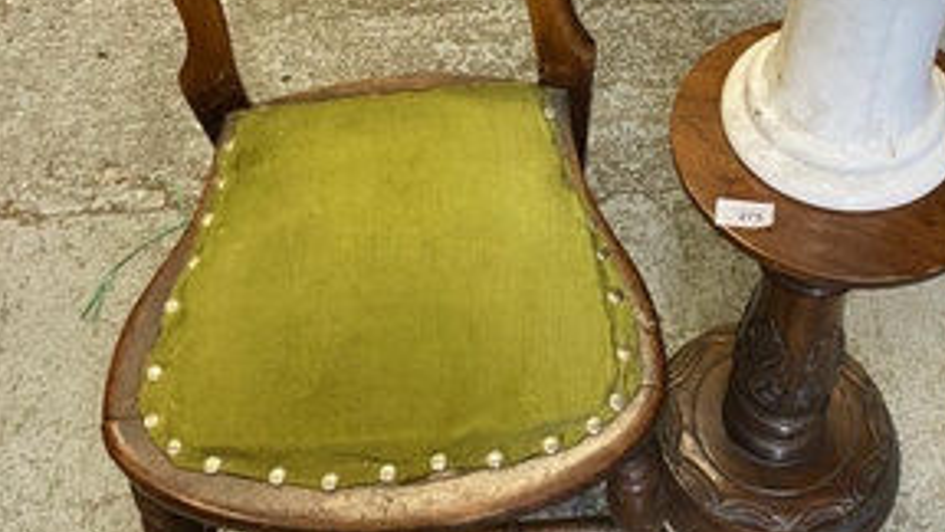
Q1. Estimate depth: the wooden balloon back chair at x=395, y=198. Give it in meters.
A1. The estimated depth of the wooden balloon back chair at x=395, y=198 from the camera is 1.44 metres.

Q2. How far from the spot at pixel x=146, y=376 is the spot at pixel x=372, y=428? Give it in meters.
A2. The 3D distance between the spot at pixel x=372, y=428 and the spot at pixel x=146, y=376 comes to 0.18 metres.

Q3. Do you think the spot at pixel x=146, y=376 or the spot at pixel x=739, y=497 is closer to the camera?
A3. Between the spot at pixel x=146, y=376 and the spot at pixel x=739, y=497, the one more in the foreground is the spot at pixel x=146, y=376.

